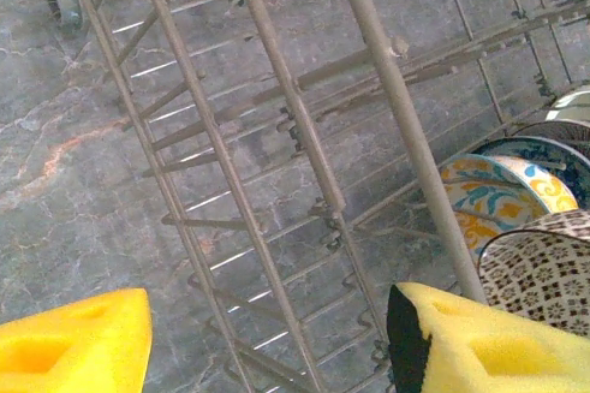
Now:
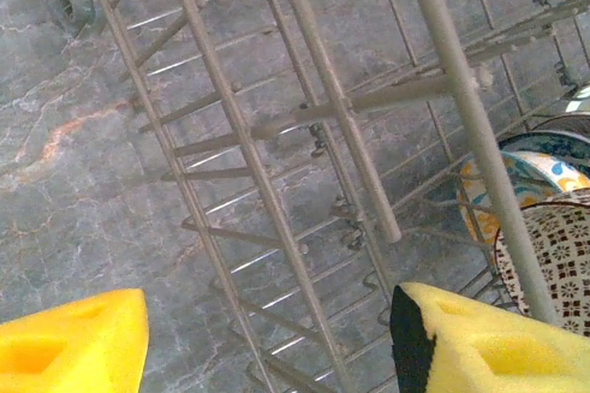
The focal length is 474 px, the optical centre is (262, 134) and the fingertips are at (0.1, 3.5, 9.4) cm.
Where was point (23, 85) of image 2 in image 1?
[25, 106]
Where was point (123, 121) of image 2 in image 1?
[120, 139]
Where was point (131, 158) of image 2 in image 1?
[128, 174]
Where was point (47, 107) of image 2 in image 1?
[47, 126]
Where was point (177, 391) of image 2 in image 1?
out of view
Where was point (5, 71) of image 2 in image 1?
[7, 92]
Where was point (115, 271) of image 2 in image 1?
[113, 283]
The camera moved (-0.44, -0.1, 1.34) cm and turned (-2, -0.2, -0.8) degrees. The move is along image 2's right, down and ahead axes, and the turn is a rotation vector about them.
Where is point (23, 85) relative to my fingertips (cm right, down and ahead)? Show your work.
Same point in image 1: (25, 106)
Lens distortion: small
Corrected for the turn = (25, 106) rotated by (2, 0.2, 0.8) degrees = (27, 86)
Disparity in x = 27 − 23 = 4 px, too small to triangulate
Depth ≈ 27.5 cm
Right of the camera = (x − centre x) × depth / focal length = (23 − 262) × 27.5 / 474 = -13.9 cm
Down from the camera = (y − centre y) × depth / focal length = (85 − 134) × 27.5 / 474 = -2.8 cm
Offset = (right, down, depth) − fingertips = (-13.9, -2.8, 27.5) − (0.1, 3.5, 9.4) = (-14.0, -6.3, 18.1) cm
Between the fingers? no
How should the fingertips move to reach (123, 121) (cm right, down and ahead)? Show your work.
Same point in image 1: (120, 139)
Lens distortion: small
Corrected for the turn = (120, 139) rotated by (2, 0.2, 0.8) degrees = (122, 120)
Disparity in x = 122 − 123 = -1 px, too small to triangulate
Depth ≈ 29.9 cm
Right of the camera = (x − centre x) × depth / focal length = (123 − 262) × 29.9 / 474 = -8.8 cm
Down from the camera = (y − centre y) × depth / focal length = (121 − 134) × 29.9 / 474 = -0.8 cm
Offset = (right, down, depth) − fingertips = (-8.8, -0.8, 29.9) − (0.1, 3.5, 9.4) = (-8.9, -4.3, 20.5) cm
Between the fingers? no
